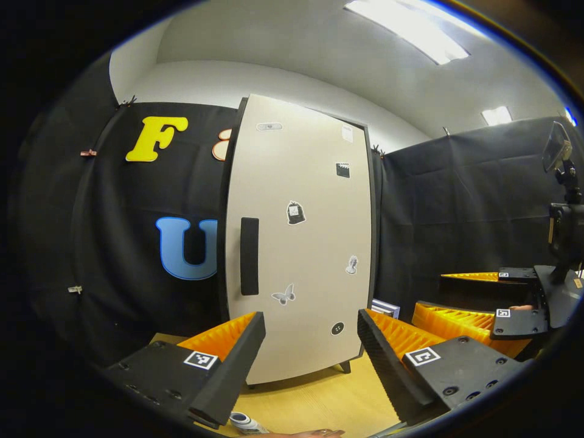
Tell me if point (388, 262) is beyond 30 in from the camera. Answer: Yes.
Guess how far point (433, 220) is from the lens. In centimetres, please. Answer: About 100.9 cm.
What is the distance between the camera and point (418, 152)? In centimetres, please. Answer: About 114.7 cm.
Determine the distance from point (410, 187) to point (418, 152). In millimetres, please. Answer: About 312 mm.
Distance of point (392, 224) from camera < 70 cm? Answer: No.
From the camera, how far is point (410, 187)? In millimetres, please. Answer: About 1207 mm.
